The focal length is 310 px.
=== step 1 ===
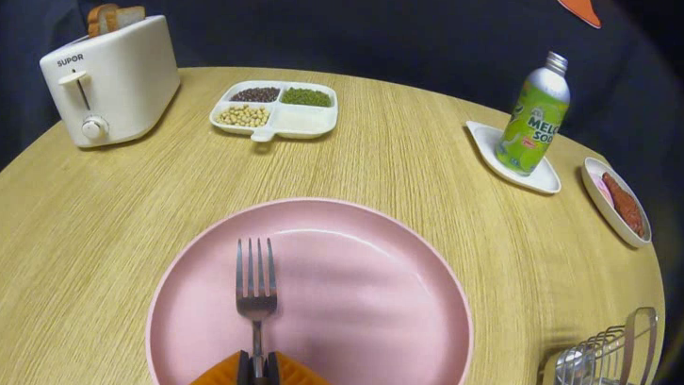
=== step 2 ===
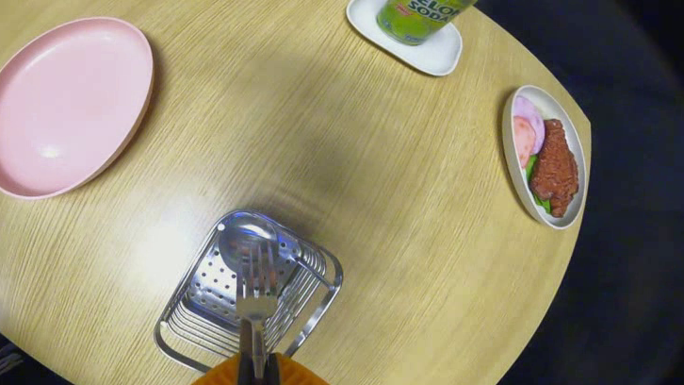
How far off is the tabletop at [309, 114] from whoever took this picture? I'd say 26.2 centimetres.
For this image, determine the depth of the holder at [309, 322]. It's 23.2 centimetres away.
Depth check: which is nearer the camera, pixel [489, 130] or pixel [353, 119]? Pixel [353, 119] is closest.
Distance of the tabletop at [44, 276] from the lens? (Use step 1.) 15.1 centimetres or so.
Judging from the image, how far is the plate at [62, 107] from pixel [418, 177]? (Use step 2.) The distance is about 34.1 centimetres.
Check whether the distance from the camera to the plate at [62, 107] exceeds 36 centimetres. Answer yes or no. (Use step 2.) no
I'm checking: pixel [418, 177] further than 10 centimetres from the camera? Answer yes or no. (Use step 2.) yes
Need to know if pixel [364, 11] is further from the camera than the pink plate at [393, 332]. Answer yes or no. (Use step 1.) yes
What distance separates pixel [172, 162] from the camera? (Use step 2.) Maybe 21.7 centimetres.
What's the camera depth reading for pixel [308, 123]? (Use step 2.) Pixel [308, 123] sits about 26.0 centimetres away.
